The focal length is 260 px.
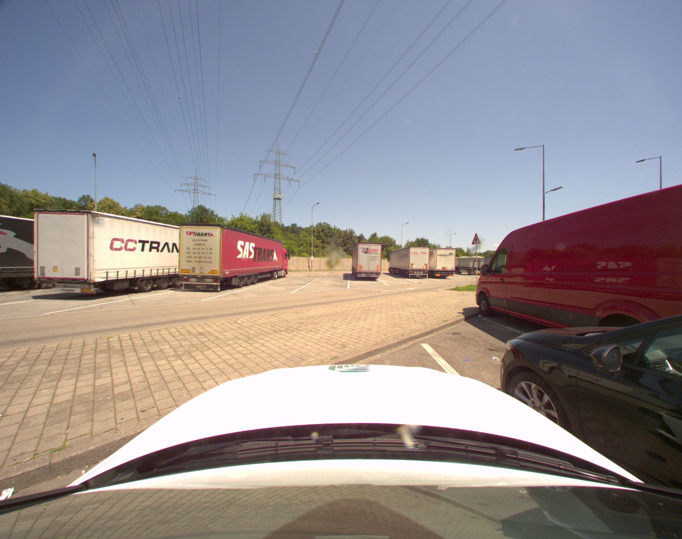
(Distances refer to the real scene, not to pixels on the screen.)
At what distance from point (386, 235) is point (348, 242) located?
19.0 m

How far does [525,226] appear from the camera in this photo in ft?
20.2

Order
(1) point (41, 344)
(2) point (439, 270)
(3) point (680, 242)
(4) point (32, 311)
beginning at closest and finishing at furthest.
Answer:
1. (3) point (680, 242)
2. (1) point (41, 344)
3. (4) point (32, 311)
4. (2) point (439, 270)

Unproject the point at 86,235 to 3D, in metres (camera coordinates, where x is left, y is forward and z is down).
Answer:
(11.29, 11.10, -1.37)

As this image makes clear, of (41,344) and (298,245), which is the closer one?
(41,344)

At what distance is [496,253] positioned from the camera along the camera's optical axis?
750 centimetres

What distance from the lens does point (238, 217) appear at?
4469 cm

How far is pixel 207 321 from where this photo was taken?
7142 millimetres

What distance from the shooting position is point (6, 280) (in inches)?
553

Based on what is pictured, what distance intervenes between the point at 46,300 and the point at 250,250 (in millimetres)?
10359

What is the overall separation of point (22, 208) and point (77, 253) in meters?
102

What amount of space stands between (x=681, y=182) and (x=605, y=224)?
39.0 inches

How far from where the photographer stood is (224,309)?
9.55m

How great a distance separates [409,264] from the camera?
104 feet

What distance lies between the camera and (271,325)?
6.24m

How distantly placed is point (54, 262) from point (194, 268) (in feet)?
18.1

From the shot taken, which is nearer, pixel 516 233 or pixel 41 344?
pixel 41 344

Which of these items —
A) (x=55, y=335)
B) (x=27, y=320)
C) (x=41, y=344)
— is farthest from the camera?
(x=27, y=320)

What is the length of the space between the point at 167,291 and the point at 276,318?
1203 cm

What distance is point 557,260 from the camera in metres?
4.98

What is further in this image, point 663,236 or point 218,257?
point 218,257

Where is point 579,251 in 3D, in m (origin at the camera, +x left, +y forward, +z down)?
(-4.08, 4.44, -0.28)

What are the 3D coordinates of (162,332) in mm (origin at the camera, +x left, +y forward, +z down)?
(3932, 5472, 1368)
